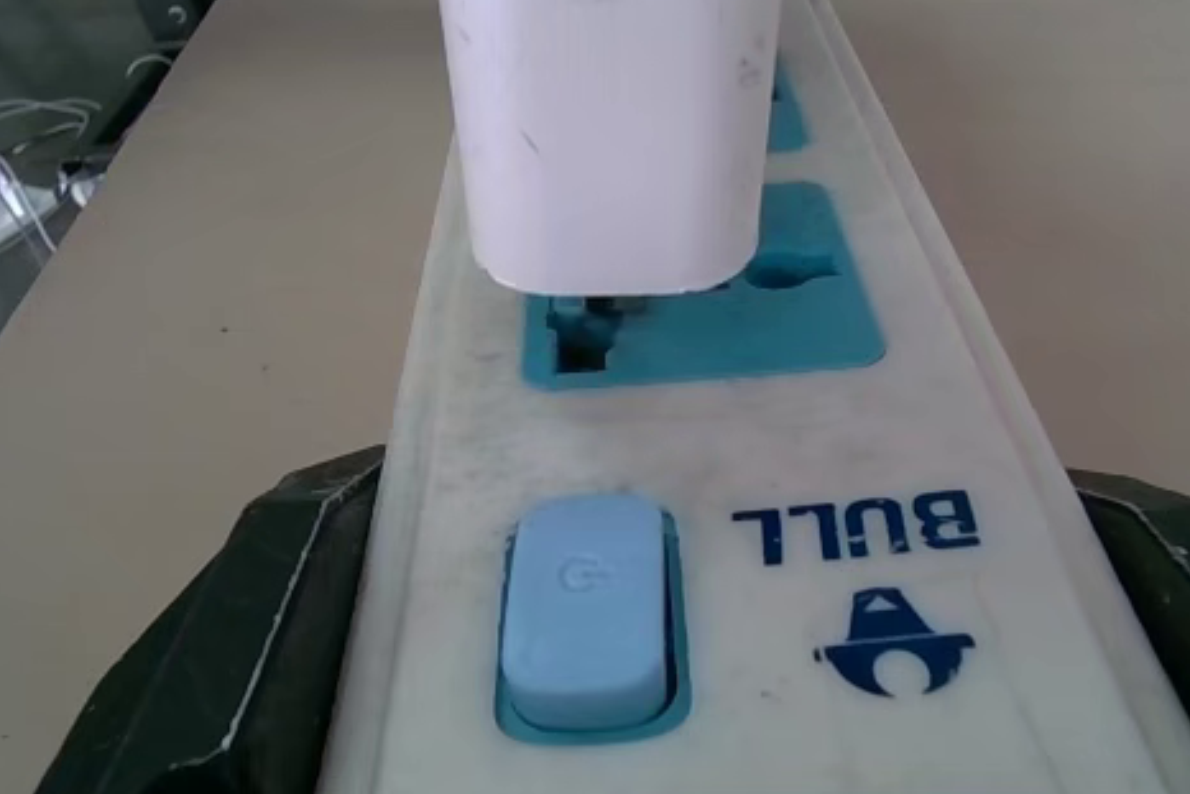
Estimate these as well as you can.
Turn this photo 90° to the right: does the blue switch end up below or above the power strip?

Above.

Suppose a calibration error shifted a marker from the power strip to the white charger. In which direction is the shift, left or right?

Left.

